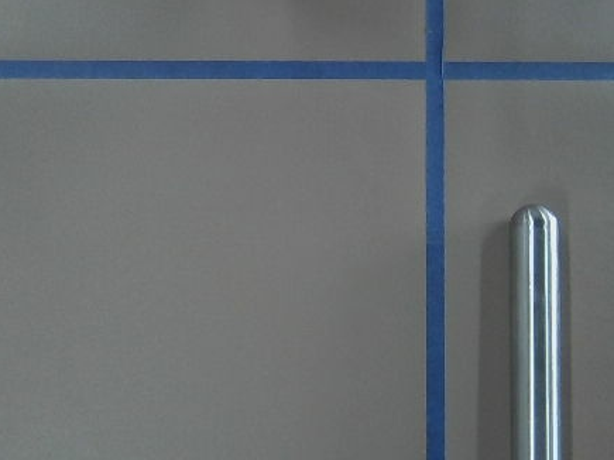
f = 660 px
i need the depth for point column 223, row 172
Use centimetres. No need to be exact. Roughly 35 cm.
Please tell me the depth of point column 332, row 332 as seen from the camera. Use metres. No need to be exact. Roughly 0.35 m.
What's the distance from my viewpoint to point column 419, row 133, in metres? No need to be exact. Roughly 0.36 m.
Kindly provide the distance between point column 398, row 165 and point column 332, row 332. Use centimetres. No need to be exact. Roughly 10 cm.
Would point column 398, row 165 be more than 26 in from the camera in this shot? No.
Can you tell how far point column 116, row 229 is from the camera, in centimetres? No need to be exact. Roughly 35 cm.
